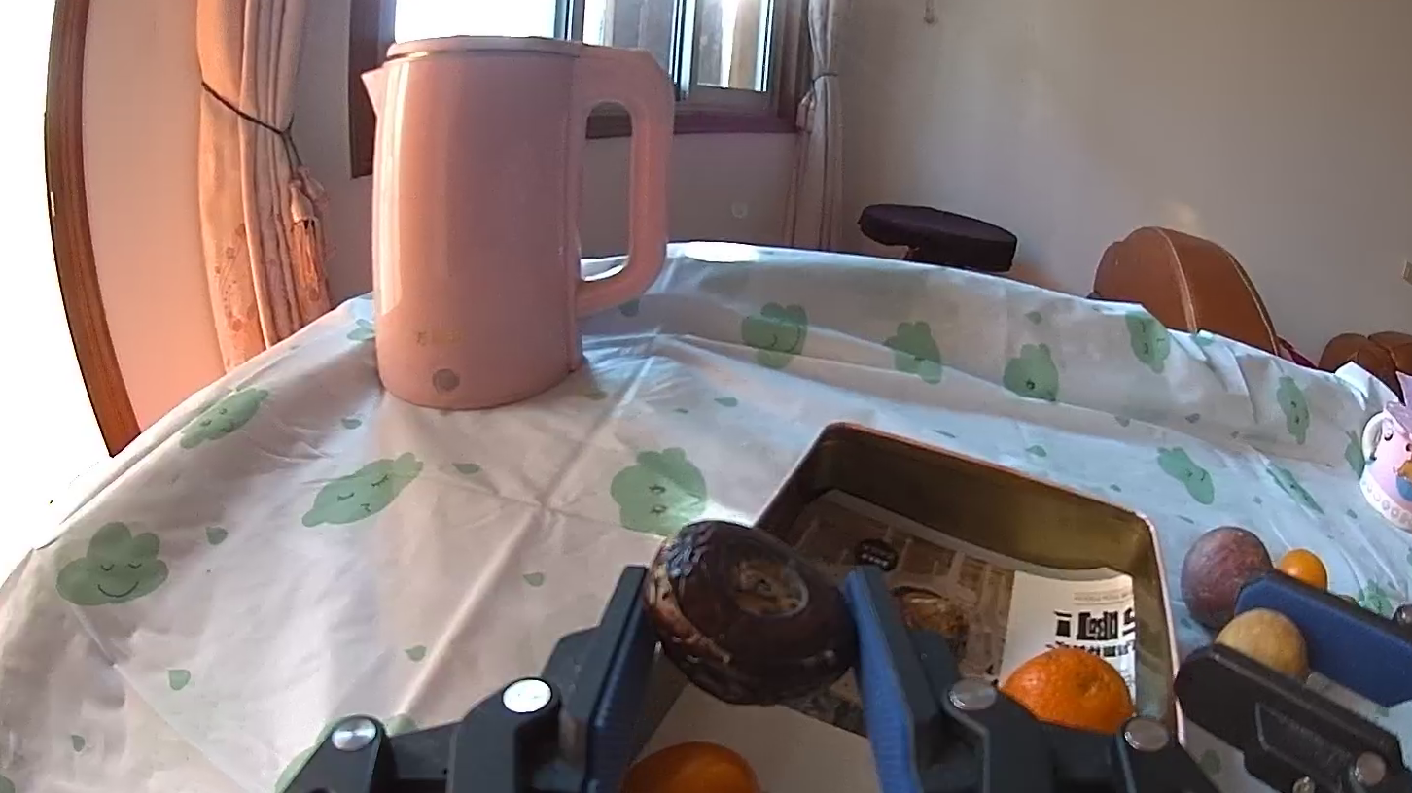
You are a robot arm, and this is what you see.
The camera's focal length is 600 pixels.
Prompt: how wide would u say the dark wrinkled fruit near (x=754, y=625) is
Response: 0.040 metres

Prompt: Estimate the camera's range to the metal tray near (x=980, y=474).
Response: 0.232 metres

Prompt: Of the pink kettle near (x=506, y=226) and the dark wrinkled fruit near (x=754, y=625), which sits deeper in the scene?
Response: The pink kettle

